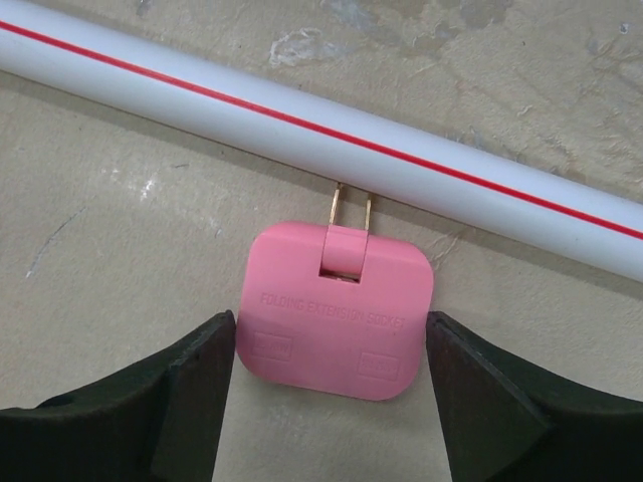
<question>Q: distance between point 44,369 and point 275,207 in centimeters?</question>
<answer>10.9 cm</answer>
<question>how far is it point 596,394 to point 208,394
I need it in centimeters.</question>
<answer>8.9 cm</answer>
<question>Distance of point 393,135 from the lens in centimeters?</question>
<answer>14.0 cm</answer>
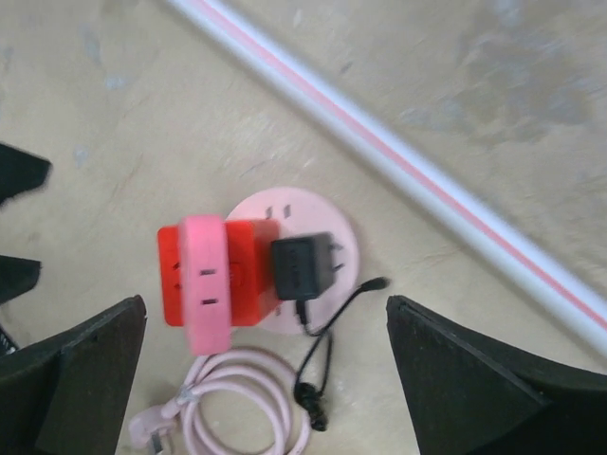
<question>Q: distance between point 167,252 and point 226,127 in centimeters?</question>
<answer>13.3 cm</answer>
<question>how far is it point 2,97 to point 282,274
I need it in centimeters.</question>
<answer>34.0 cm</answer>
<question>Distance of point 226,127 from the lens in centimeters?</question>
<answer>31.8 cm</answer>
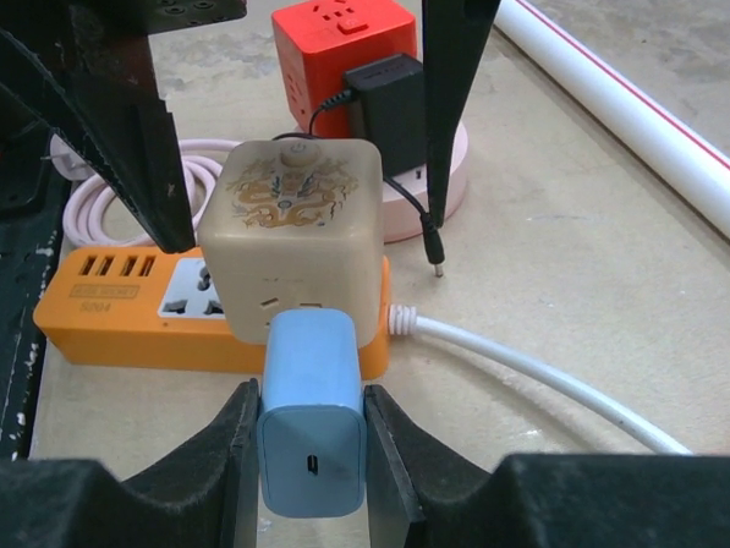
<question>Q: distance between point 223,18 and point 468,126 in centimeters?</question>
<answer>19.9 cm</answer>
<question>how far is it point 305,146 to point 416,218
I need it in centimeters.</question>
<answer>9.9 cm</answer>
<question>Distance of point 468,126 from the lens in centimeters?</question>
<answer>34.4 cm</answer>
